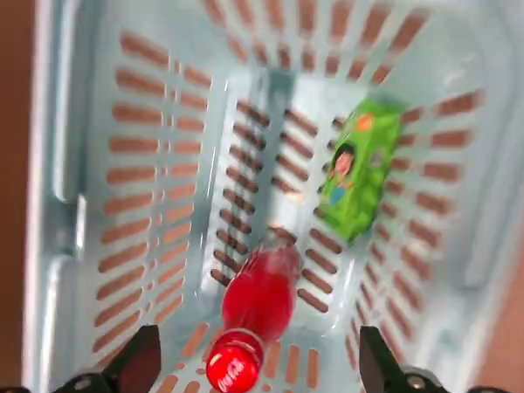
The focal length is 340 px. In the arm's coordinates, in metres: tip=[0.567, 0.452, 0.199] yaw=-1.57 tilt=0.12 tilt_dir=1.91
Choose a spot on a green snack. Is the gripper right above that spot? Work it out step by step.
Green snack: at (358, 170)
Where the gripper would land: (281, 275)
Gap right in the picture ~ 0.057 m
Gap up in the picture ~ 0.067 m
Picture right, in the arm's axes = (cos(yaw), sin(yaw)) = (cos(-1.57), sin(-1.57)) = (0.001, -1.000)
Picture up, in the arm's axes = (-sin(yaw), cos(yaw)) = (1.000, 0.001)
Move = gap right * picture right + gap up * picture up = 0.057 * (0.001, -1.000) + 0.067 * (1.000, 0.001) = (0.067, -0.057) m
Target = tip + move = (0.567, 0.452) + (0.067, -0.057) = (0.634, 0.395) m
Length of the move = sqrt(0.067**2 + (-0.057)**2) = 0.088 m
Lined up (within 0.02 m)? 0.088 >= 0.02, so no
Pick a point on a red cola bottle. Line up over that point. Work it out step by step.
Red cola bottle: at (258, 300)
Where the gripper would land: (281, 275)
Gap right in the picture ~ -0.010 m
Gap up in the picture ~ -0.006 m
Picture right, in the arm's axes = (cos(yaw), sin(yaw)) = (cos(-1.57), sin(-1.57)) = (0.001, -1.000)
Picture up, in the arm's axes = (-sin(yaw), cos(yaw)) = (1.000, 0.001)
Move = gap right * picture right + gap up * picture up = -0.010 * (0.001, -1.000) + (-0.006) * (1.000, 0.001) = (-0.006, 0.010) m
Target = tip + move = (0.567, 0.452) + (-0.006, 0.010) = (0.561, 0.462) m
Length of the move = sqrt((-0.006)**2 + 0.010**2) = 0.012 m
Already lined up (within 0.02 m)? 0.012 < 0.02, so yes
